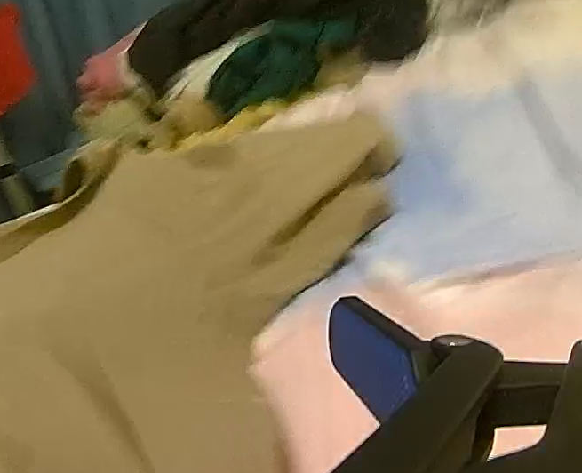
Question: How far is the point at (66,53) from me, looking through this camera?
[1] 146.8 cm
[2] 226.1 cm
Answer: 1

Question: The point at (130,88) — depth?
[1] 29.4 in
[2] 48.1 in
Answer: 2

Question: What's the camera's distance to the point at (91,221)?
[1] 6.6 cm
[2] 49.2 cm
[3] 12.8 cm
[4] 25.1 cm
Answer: 2

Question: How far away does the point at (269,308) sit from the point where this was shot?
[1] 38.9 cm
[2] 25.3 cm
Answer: 1

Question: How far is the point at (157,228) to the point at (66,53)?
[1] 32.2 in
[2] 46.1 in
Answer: 2

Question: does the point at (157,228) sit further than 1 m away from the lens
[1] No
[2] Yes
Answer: 1

